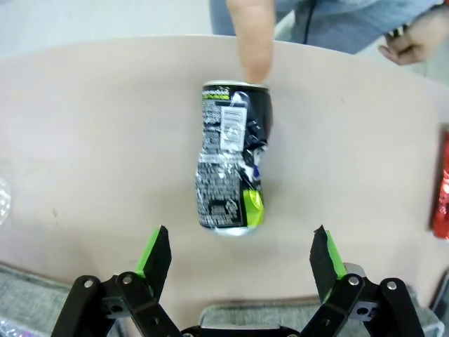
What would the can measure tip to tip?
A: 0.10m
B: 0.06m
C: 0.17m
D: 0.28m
A
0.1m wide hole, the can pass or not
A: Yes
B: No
A
